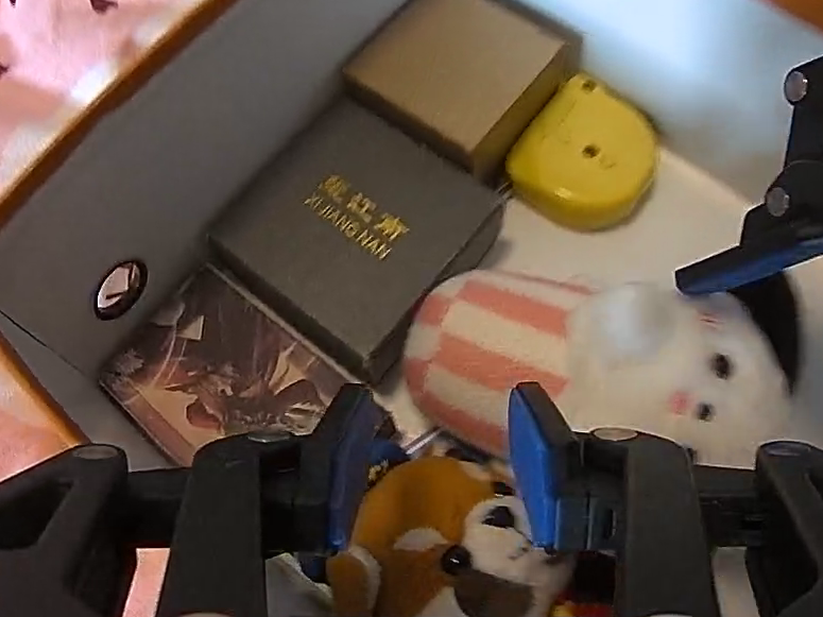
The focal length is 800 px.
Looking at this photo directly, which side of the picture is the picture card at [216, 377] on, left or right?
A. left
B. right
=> A. left
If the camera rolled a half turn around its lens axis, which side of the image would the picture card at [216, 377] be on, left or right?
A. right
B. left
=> A. right
